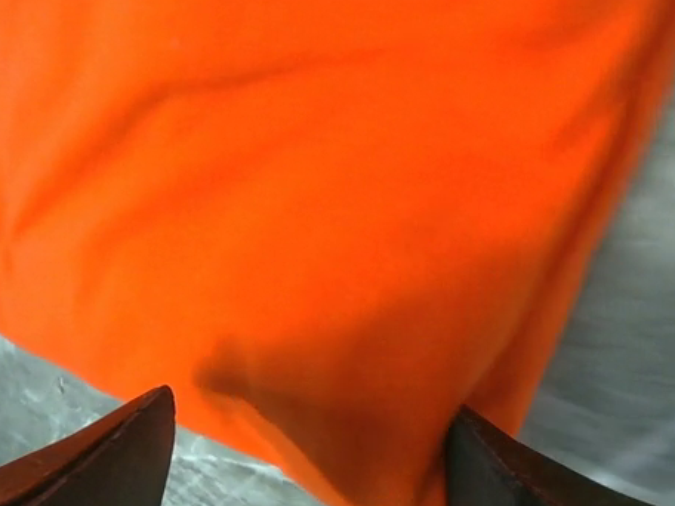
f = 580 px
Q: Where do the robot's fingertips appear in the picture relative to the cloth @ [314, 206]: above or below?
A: below
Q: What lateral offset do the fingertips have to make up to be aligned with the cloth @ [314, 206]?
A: right by 0.4 cm
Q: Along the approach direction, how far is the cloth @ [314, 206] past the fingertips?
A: 2.5 cm
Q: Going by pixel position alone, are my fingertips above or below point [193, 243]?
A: below
